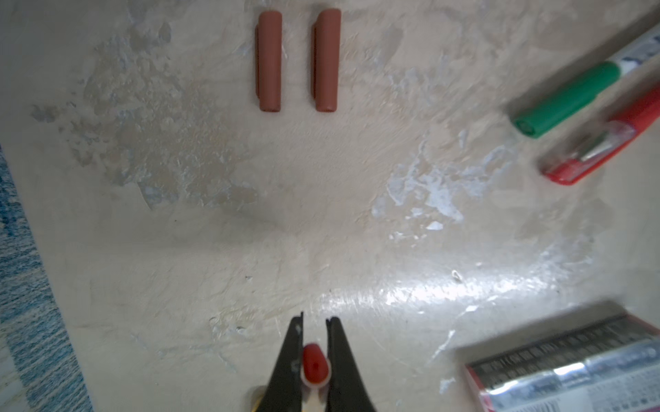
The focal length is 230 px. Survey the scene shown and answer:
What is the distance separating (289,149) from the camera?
0.426 ft

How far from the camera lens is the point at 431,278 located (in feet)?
0.45

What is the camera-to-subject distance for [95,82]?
133mm

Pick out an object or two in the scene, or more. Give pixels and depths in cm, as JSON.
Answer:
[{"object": "brown caps", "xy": [269, 60], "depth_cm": 11.4}, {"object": "tabletop", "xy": [214, 214], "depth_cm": 14.0}]

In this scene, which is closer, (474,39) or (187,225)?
(474,39)

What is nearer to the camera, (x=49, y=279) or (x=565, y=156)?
(x=565, y=156)

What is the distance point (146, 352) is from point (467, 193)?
229 millimetres

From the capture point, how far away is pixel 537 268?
0.426ft

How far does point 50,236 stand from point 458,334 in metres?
0.27

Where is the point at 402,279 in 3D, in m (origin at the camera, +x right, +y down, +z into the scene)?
(0.051, 0.045, 0.137)

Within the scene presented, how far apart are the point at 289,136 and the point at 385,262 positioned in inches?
3.45

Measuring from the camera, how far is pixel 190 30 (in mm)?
124

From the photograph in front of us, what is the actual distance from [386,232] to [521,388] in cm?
10.5

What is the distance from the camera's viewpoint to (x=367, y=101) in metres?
0.12

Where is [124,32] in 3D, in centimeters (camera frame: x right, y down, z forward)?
(-10.6, -8.6, 12.7)

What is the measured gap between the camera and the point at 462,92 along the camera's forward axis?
0.12 meters

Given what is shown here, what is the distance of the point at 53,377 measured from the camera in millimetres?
208
